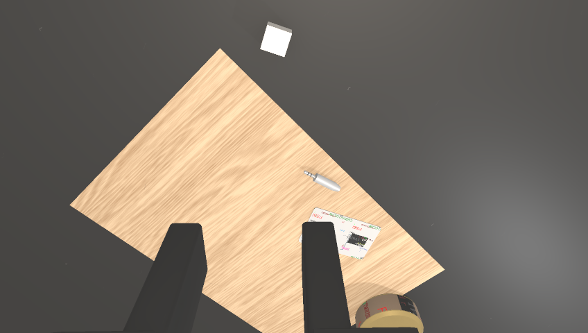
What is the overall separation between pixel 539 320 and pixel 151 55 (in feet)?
1.988

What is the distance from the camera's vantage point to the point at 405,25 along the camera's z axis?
1.160ft

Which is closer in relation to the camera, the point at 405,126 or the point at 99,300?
the point at 405,126

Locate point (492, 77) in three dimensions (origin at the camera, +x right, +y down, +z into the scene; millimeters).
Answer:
(191, -86, 379)

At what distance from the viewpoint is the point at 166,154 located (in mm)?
413

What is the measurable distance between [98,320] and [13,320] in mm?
113

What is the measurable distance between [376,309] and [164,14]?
0.414m

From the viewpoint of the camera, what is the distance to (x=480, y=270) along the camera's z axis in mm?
505

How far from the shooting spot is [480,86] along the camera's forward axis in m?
0.383

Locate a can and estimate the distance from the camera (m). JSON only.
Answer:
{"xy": [388, 313], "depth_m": 0.492}

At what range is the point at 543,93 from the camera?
388 millimetres

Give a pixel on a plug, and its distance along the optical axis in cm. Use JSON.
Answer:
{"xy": [324, 181], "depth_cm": 42.2}

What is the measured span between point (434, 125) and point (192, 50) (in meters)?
0.249

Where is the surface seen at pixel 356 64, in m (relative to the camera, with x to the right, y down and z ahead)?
(0.058, -0.096, 0.370)

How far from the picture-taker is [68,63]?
0.365 m

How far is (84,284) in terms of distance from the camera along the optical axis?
50.4 centimetres

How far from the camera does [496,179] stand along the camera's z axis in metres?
0.437

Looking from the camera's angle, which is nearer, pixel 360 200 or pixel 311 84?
pixel 311 84

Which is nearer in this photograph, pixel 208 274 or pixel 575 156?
pixel 575 156

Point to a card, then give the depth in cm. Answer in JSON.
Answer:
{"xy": [348, 232], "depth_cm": 46.8}

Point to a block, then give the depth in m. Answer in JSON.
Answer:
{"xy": [276, 39], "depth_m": 0.341}
